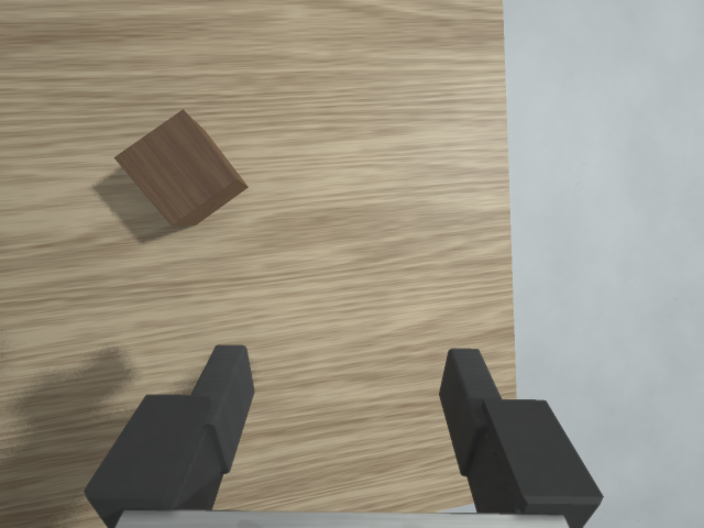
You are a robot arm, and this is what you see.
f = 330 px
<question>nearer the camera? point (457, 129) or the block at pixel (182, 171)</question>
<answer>Of point (457, 129) and the block at pixel (182, 171), the lower depth value goes to the block at pixel (182, 171).</answer>
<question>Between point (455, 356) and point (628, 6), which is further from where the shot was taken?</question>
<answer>Looking at point (628, 6) and point (455, 356), the one further back is point (628, 6).</answer>
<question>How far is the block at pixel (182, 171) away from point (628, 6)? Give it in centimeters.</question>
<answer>Measured point to point, the block at pixel (182, 171) and point (628, 6) are 34.4 centimetres apart.</answer>
